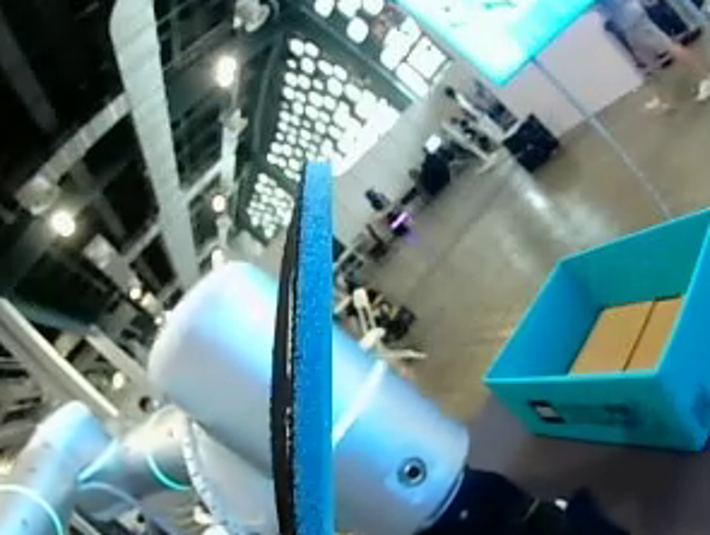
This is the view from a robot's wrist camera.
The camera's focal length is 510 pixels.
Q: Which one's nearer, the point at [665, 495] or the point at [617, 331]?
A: The point at [665, 495].
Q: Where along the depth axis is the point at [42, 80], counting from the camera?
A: 464.2 centimetres.
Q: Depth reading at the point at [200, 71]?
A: 686.6 centimetres.
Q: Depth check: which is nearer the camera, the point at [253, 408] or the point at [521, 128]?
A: The point at [253, 408].
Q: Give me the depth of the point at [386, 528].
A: 26.2 centimetres.
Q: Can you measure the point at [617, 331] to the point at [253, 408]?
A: 76.0 centimetres.
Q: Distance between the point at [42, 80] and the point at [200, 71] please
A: 263.0 centimetres.
